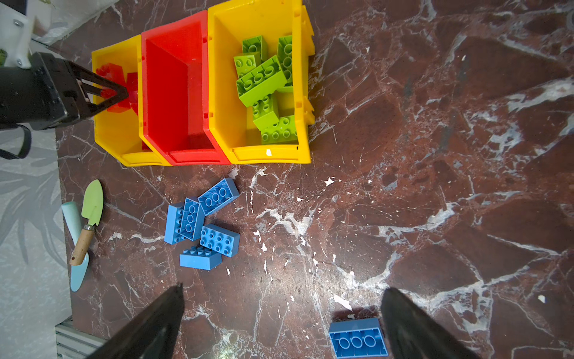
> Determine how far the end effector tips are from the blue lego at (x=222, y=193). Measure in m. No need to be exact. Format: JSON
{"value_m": 0.25}
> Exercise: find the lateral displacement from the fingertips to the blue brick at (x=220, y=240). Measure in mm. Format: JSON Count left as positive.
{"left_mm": 92}
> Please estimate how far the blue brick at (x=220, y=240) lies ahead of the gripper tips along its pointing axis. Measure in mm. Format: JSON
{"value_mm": 190}
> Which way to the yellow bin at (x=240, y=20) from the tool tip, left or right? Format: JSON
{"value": "left"}
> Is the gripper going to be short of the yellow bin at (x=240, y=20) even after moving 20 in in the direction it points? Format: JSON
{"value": false}
